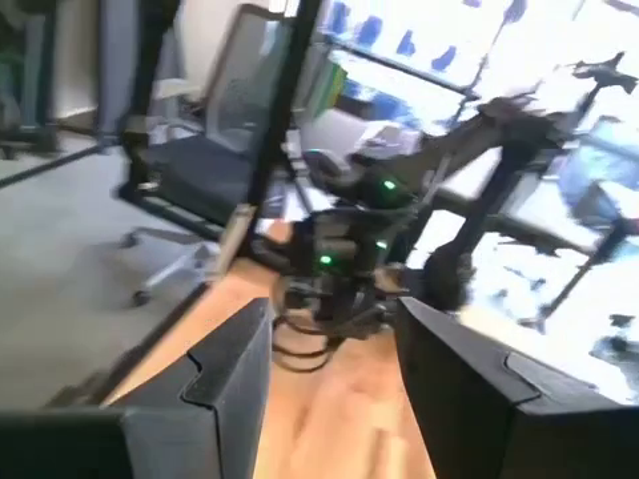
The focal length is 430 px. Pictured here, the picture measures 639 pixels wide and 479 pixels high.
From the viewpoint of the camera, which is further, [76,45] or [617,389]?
[76,45]

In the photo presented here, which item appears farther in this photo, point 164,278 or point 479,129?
point 164,278

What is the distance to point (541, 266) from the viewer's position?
319.7 cm

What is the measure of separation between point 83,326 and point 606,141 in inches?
131.29

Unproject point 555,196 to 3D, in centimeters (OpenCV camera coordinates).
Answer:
(71.0, -13.0, 133.0)

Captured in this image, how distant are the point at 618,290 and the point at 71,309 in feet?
10.21

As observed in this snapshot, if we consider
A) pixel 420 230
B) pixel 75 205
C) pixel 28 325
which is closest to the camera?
pixel 420 230

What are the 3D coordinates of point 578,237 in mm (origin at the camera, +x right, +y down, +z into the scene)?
(624, -4, 1069)

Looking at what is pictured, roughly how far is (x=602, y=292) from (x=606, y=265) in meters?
0.27

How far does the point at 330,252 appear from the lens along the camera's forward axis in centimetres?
50.2

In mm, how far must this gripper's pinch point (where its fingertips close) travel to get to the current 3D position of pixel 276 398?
518

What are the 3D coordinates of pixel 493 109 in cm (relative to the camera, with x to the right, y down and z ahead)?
(22.2, -16.6, 56.3)

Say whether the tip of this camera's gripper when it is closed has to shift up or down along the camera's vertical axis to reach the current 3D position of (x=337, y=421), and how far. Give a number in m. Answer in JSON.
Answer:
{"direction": "down", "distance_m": 0.229}

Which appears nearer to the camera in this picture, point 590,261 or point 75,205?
point 75,205

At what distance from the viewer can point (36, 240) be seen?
6.112 ft

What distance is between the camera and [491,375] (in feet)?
0.22

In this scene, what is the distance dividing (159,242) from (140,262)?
18.5cm

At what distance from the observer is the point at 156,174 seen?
834mm

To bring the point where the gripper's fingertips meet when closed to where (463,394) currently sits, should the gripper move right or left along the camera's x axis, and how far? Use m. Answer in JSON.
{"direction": "right", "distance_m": 0.019}

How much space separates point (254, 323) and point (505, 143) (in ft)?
2.05

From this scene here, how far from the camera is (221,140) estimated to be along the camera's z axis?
77.95 inches

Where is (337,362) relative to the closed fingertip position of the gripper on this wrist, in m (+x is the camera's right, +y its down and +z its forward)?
(0.022, 0.174, 0.568)

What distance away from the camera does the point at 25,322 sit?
149.4 centimetres

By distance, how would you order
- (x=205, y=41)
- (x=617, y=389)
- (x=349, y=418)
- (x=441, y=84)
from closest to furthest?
(x=349, y=418), (x=617, y=389), (x=205, y=41), (x=441, y=84)

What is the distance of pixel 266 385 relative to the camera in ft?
0.32

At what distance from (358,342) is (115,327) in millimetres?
1225

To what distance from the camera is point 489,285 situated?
113.61 inches
